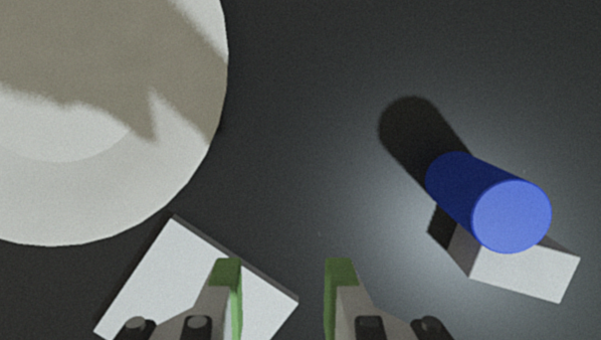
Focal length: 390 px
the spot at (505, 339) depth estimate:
26.3 cm
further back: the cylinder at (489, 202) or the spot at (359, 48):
the spot at (359, 48)
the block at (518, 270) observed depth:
21.6 cm
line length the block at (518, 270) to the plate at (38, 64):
29.1 cm
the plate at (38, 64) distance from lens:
21.6 cm
